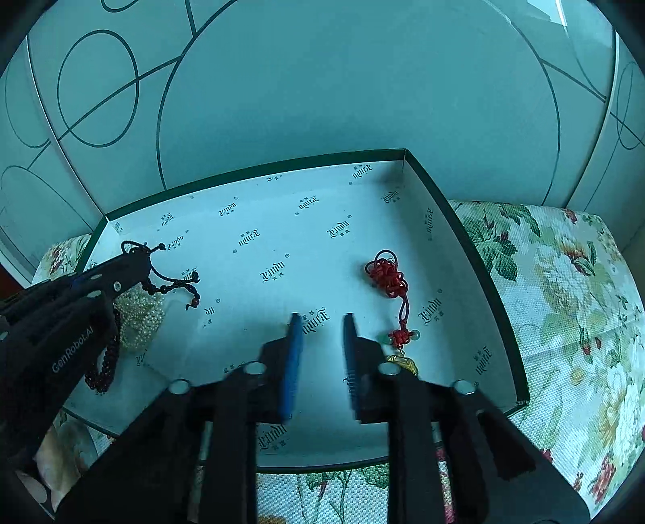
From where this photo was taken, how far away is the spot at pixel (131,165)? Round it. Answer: I'd say 8 in.
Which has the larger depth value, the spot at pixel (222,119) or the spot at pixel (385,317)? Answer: That would be the spot at pixel (222,119).
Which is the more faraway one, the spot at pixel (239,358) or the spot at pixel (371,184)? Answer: The spot at pixel (371,184), it's more distant.
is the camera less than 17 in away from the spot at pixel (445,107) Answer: Yes
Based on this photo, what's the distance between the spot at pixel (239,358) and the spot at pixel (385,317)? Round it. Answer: It's about 4 in.
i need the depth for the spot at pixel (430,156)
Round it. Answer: Looks like 8 in.
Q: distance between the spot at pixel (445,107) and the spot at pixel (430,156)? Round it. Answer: approx 2 in
